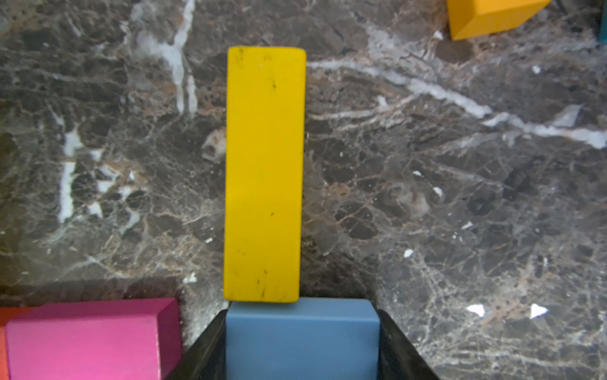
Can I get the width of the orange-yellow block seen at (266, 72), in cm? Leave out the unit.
2.9
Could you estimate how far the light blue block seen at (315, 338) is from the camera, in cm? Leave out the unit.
8.3
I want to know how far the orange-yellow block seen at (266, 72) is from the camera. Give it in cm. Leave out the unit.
8.0
